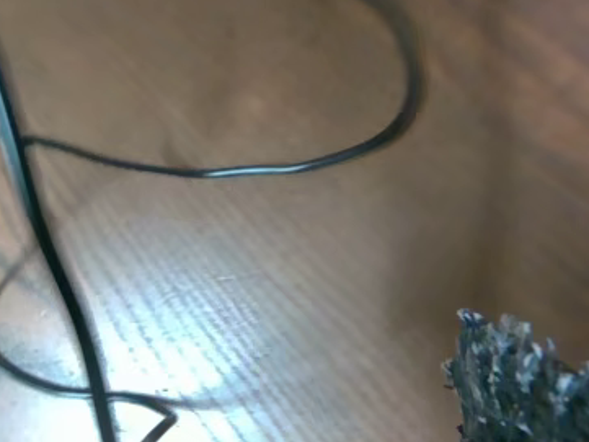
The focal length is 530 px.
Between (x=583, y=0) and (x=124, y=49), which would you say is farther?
(x=124, y=49)

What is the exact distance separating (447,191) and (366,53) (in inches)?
2.54

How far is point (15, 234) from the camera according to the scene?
9.24 inches

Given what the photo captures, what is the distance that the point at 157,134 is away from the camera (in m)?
0.229

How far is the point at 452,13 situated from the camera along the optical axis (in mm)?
214

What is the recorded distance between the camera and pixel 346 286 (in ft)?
0.665

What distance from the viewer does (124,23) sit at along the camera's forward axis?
24.4 centimetres

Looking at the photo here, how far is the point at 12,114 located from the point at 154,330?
0.136 meters

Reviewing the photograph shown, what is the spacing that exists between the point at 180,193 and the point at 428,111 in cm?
10.3

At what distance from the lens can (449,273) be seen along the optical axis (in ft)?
0.648

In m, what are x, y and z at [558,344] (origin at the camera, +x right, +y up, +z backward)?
(0.083, -0.039, -0.188)

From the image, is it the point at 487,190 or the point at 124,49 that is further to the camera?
the point at 124,49

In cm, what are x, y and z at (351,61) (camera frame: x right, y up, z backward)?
(2.2, 6.5, -21.9)

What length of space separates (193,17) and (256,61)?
0.134 ft

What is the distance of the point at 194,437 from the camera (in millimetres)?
202

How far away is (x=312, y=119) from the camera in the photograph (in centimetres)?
21.7

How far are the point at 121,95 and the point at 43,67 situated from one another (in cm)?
5.2

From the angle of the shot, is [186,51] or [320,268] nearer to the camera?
[320,268]

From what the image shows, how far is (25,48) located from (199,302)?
16.6 centimetres

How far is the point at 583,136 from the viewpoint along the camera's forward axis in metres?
0.198

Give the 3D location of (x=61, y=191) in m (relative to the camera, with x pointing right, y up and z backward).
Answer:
(-0.109, 0.014, -0.234)
